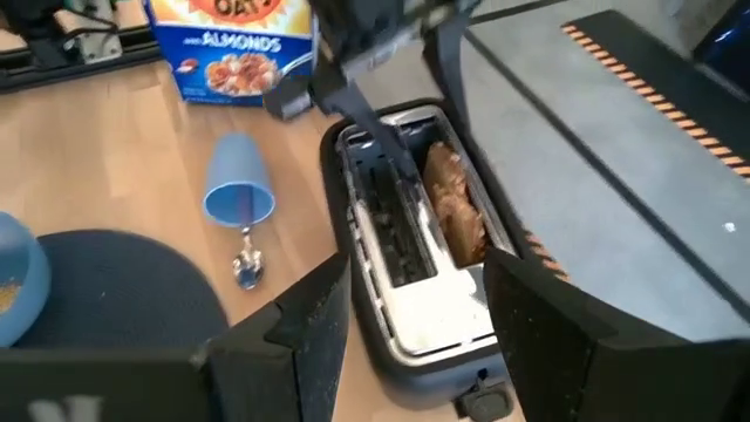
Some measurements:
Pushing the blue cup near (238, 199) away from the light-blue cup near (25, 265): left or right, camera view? right
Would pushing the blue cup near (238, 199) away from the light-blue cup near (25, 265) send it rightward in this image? yes
